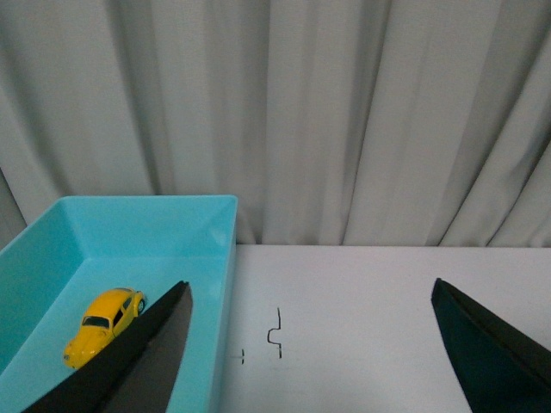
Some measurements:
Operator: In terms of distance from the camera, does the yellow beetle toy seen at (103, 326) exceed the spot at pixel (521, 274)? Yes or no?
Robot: no
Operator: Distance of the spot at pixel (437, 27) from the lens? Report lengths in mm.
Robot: 362 millimeters
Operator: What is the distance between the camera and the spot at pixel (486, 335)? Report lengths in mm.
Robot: 77 millimeters
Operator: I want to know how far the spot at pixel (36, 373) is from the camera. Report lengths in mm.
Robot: 351 millimeters
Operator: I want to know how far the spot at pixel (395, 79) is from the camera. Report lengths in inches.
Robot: 15.5 inches
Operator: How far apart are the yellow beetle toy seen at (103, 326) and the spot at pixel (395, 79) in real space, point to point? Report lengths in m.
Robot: 0.420 meters
